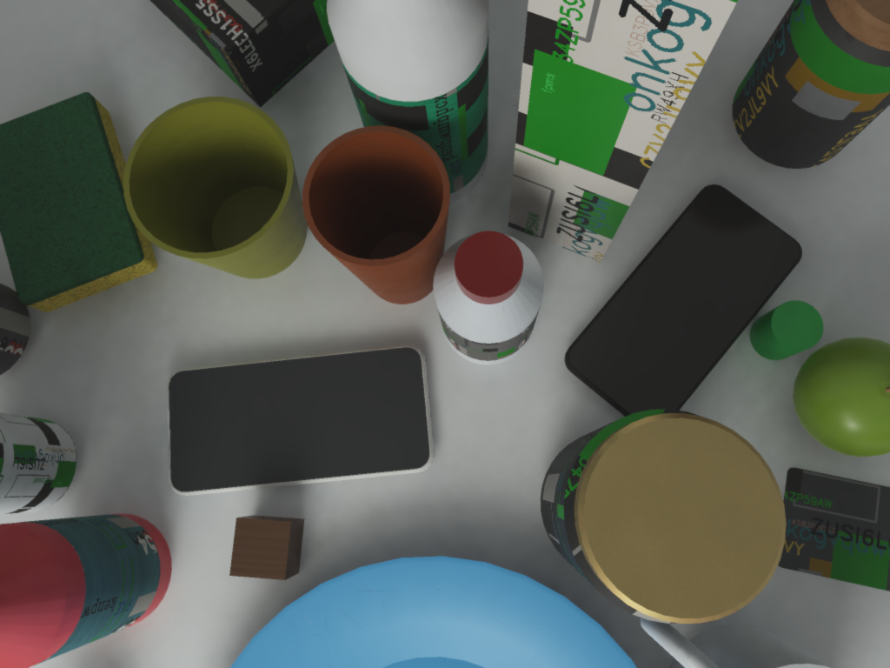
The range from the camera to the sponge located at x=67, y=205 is 0.432 m.
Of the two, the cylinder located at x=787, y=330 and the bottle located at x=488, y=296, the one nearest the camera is the bottle.
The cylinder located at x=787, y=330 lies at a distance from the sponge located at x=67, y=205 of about 0.410 m.
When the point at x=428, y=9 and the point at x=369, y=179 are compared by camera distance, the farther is the point at x=369, y=179.
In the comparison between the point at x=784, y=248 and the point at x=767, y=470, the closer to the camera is the point at x=767, y=470.
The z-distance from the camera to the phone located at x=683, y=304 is 0.418 m.
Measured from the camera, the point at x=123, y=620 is 0.371 m away.
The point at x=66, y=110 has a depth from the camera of 0.444 m.
